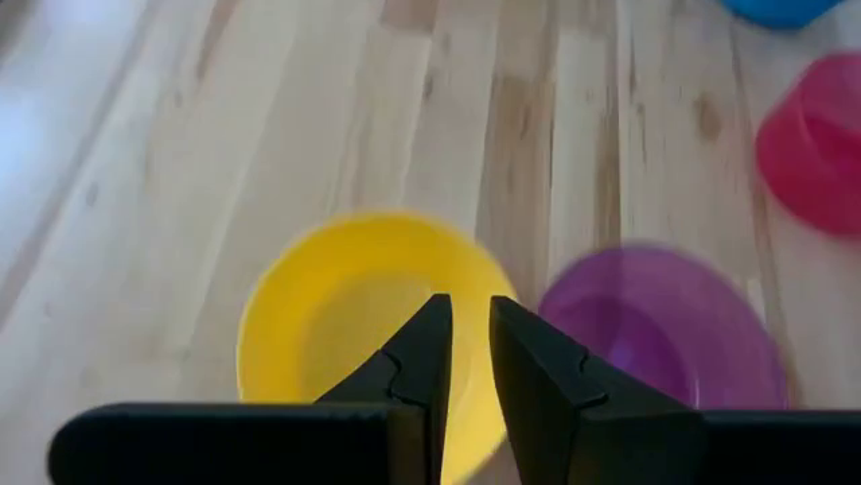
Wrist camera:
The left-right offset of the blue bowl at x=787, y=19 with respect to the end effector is 25.4 cm right.
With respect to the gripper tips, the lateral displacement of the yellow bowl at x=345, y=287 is 5.6 cm left.
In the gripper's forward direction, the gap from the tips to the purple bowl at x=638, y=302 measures 12.4 cm.
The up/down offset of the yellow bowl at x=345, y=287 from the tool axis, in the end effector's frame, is 4.0 cm down.
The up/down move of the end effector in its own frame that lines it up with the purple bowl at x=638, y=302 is 5.8 cm down.
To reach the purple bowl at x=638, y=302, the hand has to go right.
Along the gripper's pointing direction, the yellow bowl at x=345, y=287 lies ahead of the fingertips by 10.6 cm.
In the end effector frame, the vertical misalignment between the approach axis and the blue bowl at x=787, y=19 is 10.5 cm up.
